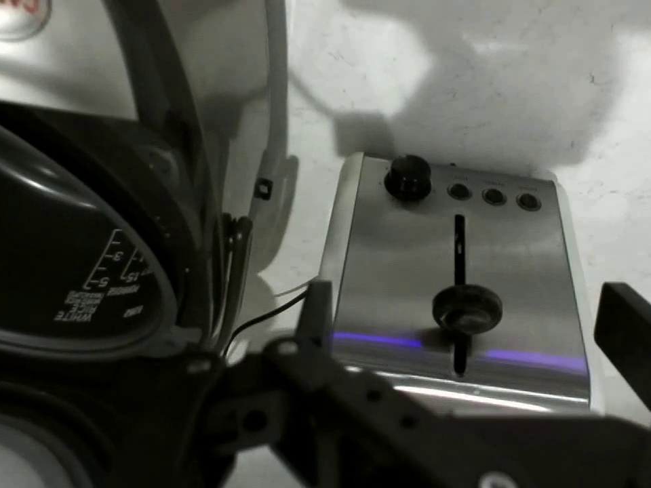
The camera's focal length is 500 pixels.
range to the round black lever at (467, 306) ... 0.220 m
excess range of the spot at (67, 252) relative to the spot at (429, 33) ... 0.063 m
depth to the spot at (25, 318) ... 0.319 m
